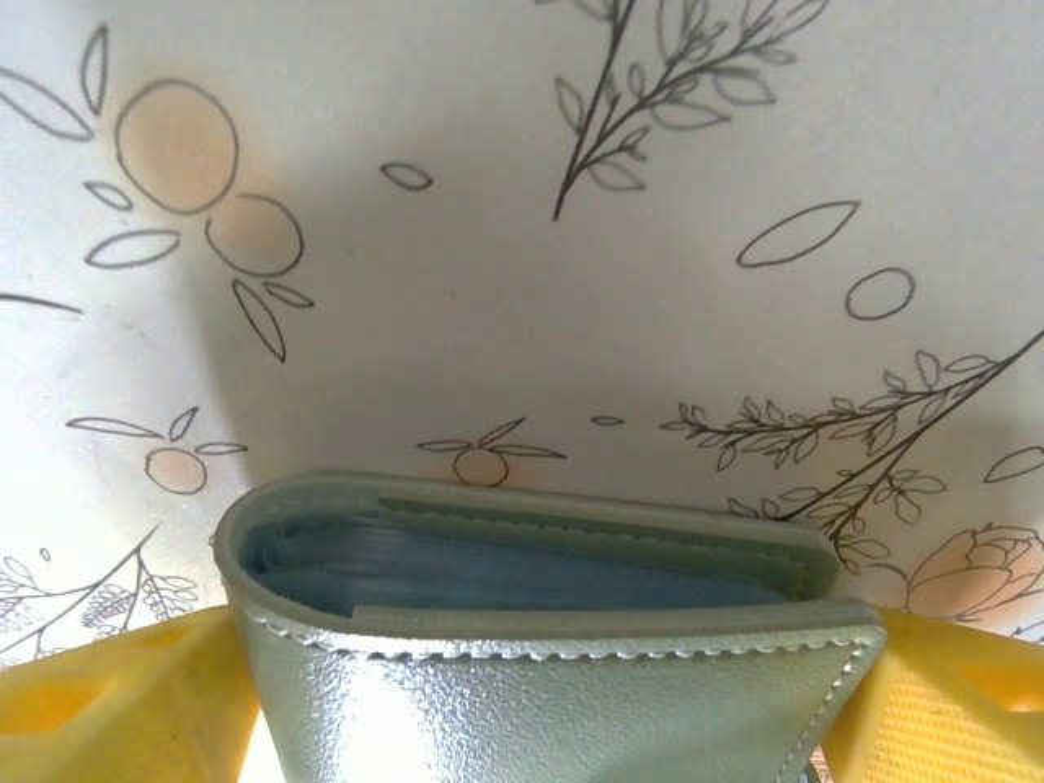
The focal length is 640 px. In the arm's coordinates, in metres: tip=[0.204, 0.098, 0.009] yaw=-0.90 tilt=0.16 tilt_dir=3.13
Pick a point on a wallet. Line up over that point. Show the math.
Wallet: pixel (444, 632)
Going straight down, the gripper lands at: (534, 633)
Offset right in the image ≈ -0.008 m
Offset up in the image ≈ 0.023 m
Image right, in the arm's axes = (cos(yaw), sin(yaw)) = (cos(-0.90), sin(-0.90)) = (0.622, -0.783)
Image up, in the arm's axes = (-sin(yaw), cos(yaw)) = (0.783, 0.622)
Move = offset right · image right + offset up · image up = -0.008 · (0.622, -0.783) + 0.023 · (0.783, 0.622) = (0.013, 0.021) m
Goal = tip + move = (0.204, 0.098) + (0.013, 0.021) = (0.217, 0.119) m
Length of the move = √(0.013² + 0.021²) = 0.025 m
Lined up already (within 0.02 m)? 0.025 ≥ 0.02, so no
